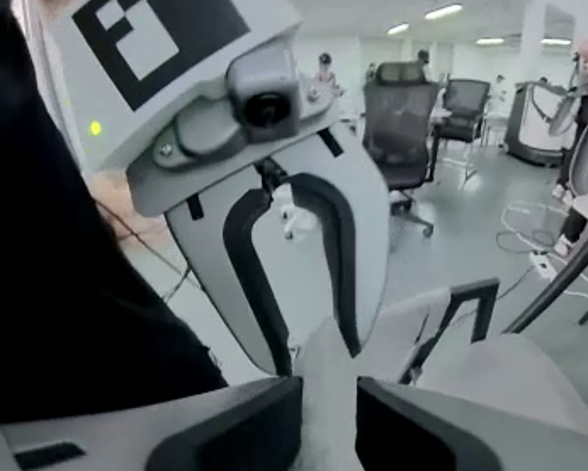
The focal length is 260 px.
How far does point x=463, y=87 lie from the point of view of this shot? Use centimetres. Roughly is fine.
224 centimetres
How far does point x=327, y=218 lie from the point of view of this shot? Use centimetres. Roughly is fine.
14 centimetres
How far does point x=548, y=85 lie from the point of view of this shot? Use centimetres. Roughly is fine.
208 centimetres
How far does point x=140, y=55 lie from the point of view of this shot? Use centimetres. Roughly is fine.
10 centimetres
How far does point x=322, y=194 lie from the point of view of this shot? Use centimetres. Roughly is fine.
13 centimetres
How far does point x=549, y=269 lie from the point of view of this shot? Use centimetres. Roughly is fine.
110 centimetres
